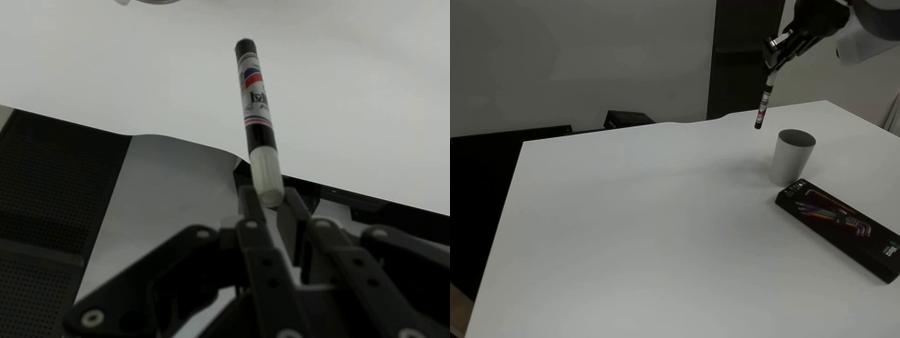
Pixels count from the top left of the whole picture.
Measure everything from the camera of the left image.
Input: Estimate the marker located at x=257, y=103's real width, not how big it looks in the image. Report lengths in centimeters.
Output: about 1.4cm
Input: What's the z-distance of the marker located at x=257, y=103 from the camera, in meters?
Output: about 0.195m
